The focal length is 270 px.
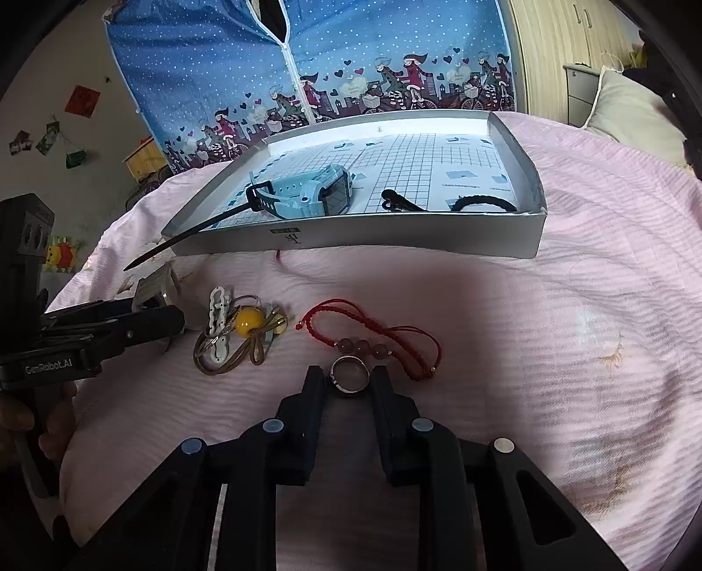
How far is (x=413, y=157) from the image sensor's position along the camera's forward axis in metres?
0.245

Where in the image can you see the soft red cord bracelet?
(373, 336)

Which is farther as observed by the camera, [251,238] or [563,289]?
[251,238]

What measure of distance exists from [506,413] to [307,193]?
0.169 metres

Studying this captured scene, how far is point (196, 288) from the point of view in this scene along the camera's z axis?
0.208m

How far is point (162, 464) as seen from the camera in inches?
2.05

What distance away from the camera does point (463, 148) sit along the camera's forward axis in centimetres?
23.8

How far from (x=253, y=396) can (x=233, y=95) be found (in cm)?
108.9

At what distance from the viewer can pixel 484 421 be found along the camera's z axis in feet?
0.294

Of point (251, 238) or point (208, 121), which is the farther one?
point (208, 121)

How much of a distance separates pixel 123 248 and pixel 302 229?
0.371m

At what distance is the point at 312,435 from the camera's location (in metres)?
0.077

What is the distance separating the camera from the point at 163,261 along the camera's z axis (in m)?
0.260

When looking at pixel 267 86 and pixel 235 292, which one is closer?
pixel 235 292

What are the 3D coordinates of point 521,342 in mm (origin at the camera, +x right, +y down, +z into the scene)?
(80, 17, 104)

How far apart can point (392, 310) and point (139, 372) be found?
0.188 meters

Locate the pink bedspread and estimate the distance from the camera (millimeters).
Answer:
[571,308], 103 millimeters

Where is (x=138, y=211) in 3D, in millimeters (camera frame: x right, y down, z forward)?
(-402, -183, 382)

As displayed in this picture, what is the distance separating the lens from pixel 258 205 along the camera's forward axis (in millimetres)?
206
